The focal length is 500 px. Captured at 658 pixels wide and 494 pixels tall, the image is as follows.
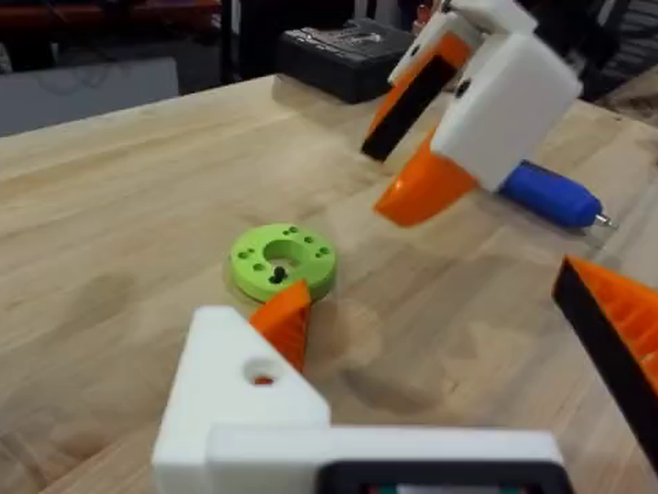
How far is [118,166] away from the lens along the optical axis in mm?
528

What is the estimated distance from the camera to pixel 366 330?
387 mm

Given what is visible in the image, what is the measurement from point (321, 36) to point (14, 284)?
1.917 ft

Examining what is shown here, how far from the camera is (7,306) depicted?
1.188ft

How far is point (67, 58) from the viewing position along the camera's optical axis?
1465 mm

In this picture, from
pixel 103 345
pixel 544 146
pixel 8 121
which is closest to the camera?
pixel 103 345

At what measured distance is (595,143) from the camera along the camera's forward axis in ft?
2.428

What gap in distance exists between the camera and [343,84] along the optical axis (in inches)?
28.64

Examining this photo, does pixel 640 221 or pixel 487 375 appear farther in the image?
pixel 640 221

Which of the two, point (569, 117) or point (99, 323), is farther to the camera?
point (569, 117)

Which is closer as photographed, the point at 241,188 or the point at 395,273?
the point at 395,273

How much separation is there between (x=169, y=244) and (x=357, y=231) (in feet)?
0.579

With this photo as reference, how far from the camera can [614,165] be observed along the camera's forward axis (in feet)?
2.253

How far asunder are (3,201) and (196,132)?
0.745 ft

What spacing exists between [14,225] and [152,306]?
16.3 cm

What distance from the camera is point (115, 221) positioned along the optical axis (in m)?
0.456

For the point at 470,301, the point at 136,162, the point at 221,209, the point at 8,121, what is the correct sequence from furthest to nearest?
the point at 8,121 > the point at 136,162 > the point at 221,209 > the point at 470,301

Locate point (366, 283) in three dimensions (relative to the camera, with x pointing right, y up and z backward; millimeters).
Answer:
(33, -31, -431)

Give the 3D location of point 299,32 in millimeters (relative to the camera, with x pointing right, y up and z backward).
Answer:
(-46, 334, -781)

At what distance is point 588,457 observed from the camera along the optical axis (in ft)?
1.058

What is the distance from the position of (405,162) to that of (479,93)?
397mm

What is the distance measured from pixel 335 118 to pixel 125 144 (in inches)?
10.95

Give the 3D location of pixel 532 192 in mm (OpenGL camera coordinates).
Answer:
(220, 58, -540)
